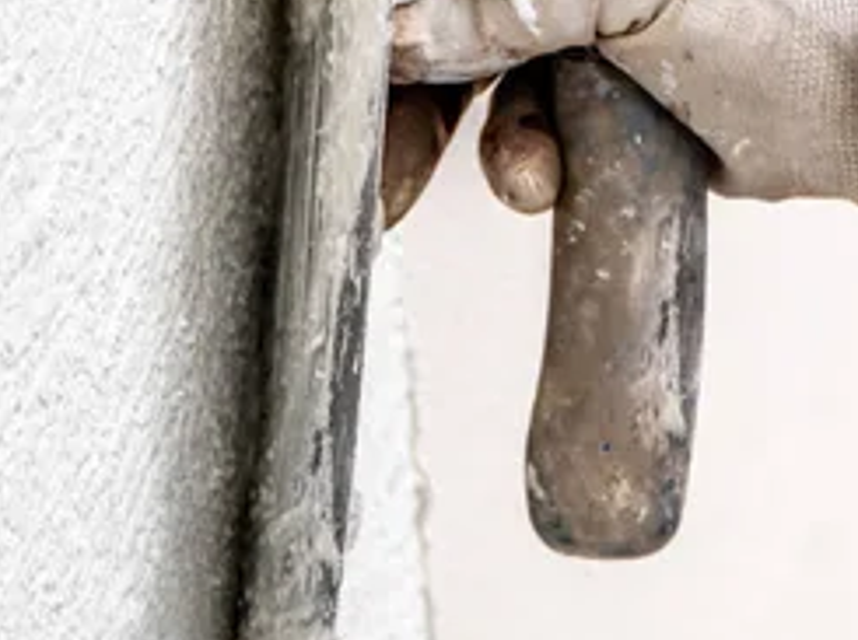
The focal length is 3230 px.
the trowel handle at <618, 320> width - 0.032 m
